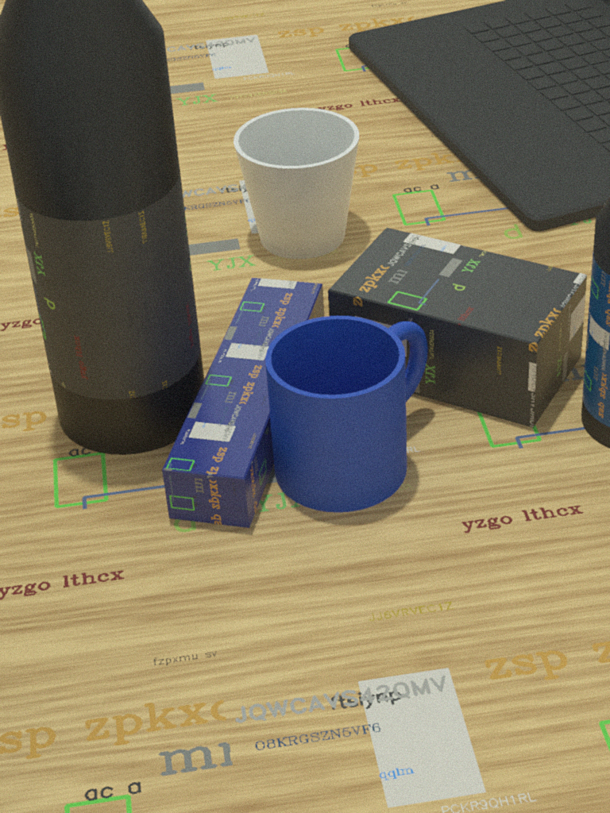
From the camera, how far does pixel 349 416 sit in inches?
31.09

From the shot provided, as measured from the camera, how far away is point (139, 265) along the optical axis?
2.645 feet

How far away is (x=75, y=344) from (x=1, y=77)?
0.505 ft

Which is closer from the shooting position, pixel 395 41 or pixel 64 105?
pixel 64 105

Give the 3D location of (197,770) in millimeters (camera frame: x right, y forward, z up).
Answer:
(-49, 698, -165)

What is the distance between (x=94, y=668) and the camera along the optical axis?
29.52 inches

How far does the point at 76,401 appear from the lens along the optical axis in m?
0.864

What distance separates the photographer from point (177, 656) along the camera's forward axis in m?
0.753

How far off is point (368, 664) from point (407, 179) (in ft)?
1.533

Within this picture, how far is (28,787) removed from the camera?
27.37 inches

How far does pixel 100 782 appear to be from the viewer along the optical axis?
69.5 cm

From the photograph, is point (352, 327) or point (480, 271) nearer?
point (352, 327)

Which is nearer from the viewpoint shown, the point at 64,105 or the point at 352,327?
the point at 64,105

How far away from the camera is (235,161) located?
1.141 metres

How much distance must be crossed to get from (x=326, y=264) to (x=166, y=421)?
0.673 feet

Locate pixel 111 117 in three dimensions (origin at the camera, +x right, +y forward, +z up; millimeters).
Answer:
(-94, 752, 141)

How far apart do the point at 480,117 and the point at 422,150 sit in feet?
0.173
